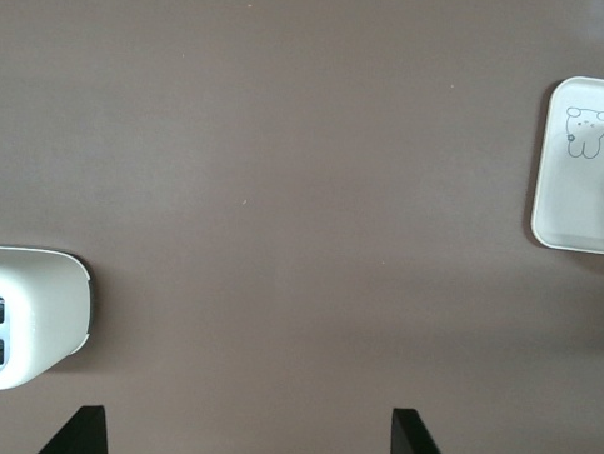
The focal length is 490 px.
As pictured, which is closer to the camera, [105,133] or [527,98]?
[105,133]

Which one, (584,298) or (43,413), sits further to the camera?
(584,298)

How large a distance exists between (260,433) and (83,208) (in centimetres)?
37.5

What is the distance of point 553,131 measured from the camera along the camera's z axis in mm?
647

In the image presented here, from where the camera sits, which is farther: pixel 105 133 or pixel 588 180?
pixel 588 180

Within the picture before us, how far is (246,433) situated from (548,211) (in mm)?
493

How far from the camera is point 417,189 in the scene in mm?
640

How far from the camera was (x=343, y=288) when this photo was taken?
63.5 centimetres

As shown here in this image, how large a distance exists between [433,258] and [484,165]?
5.40 inches

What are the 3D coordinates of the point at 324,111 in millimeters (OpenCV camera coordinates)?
(28, -146, 628)

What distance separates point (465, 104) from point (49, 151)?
1.755 feet

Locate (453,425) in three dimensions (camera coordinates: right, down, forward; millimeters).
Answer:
(205, 270, 651)

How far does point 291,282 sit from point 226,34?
1.061ft

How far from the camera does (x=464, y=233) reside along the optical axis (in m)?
0.646

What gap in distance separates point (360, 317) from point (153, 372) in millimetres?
283

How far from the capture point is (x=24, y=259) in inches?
20.91

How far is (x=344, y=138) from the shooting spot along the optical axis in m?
0.631

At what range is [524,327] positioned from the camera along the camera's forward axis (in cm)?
65.5

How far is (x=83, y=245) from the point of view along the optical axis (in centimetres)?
60.7

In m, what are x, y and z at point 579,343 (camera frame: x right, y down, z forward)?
(0.375, 0.158, 0.661)

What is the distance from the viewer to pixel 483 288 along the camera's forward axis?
25.58 inches
